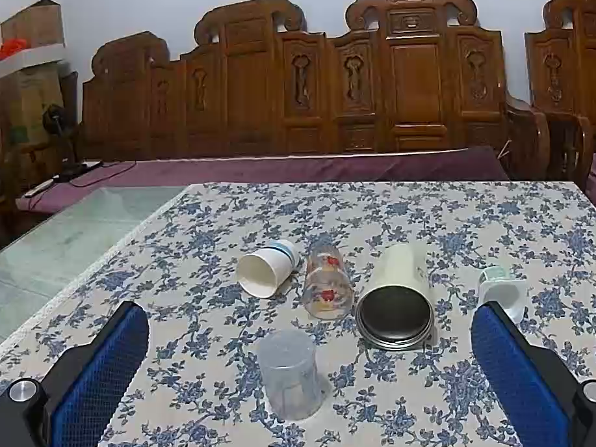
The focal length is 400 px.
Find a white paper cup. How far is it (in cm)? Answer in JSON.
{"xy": [268, 268], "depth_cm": 55.8}
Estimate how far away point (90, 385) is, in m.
0.076
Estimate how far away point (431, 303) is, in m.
0.412
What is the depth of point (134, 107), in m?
1.882
